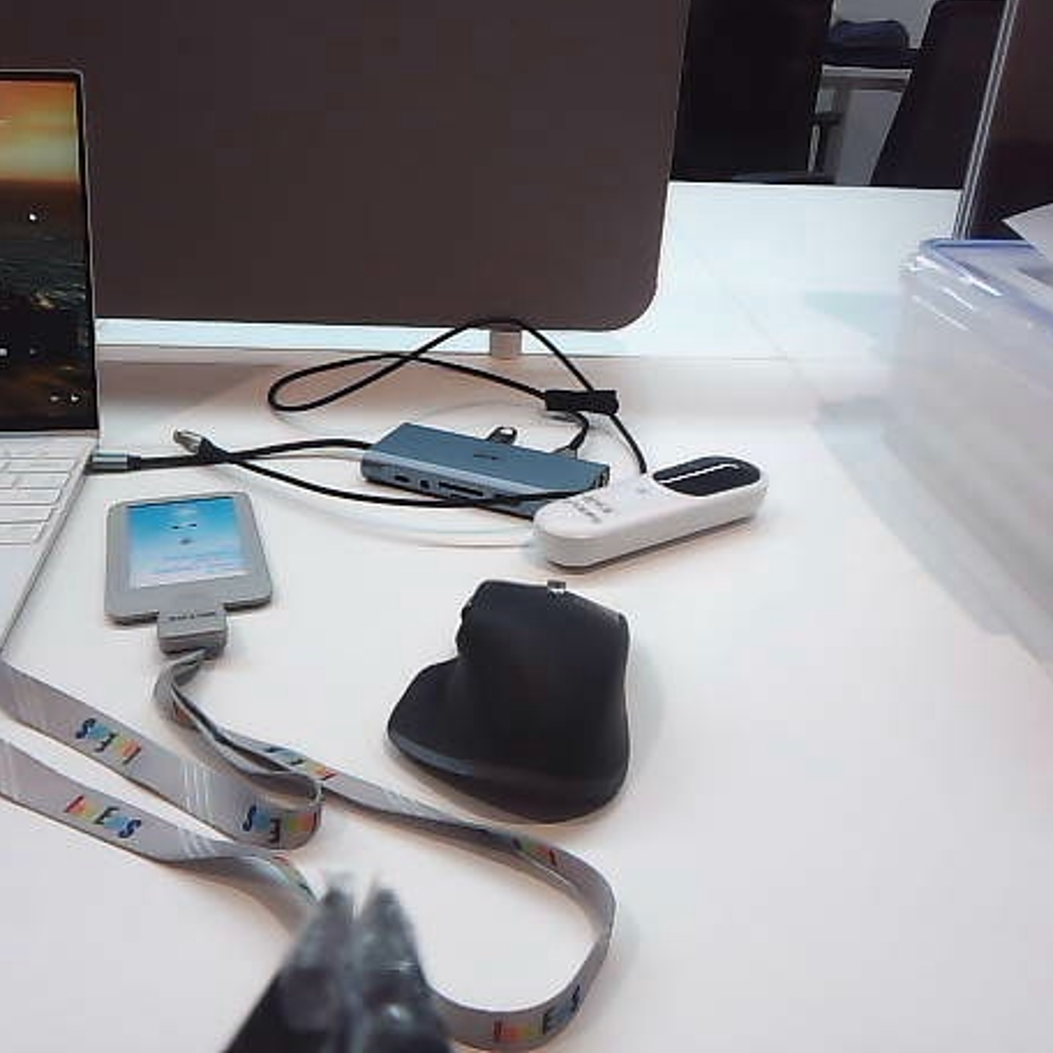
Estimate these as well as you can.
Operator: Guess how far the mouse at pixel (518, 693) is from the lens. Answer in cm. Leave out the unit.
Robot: 34.2
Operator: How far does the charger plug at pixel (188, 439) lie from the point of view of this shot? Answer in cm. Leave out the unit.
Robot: 58.1
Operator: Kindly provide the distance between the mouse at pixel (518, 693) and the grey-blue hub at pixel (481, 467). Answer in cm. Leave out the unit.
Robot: 21.1
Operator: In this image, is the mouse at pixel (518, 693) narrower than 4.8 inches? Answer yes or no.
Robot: Yes
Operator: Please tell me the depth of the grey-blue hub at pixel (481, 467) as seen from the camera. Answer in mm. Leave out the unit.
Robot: 537
